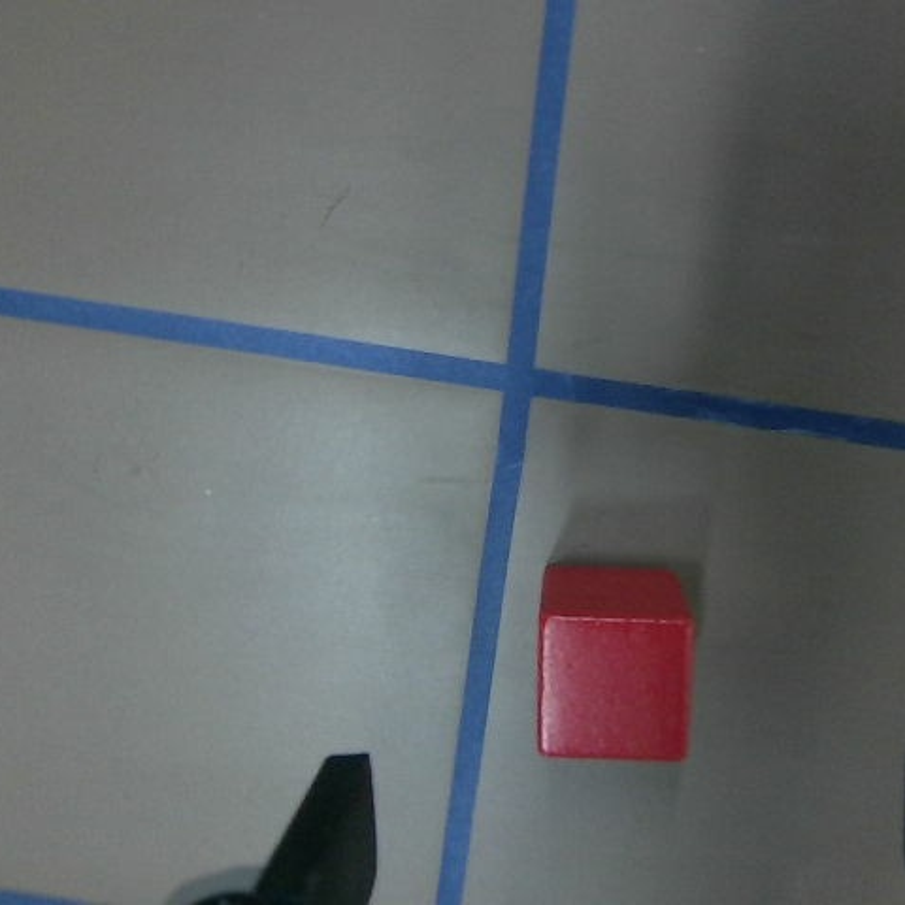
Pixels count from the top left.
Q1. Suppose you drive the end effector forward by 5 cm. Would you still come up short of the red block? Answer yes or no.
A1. yes

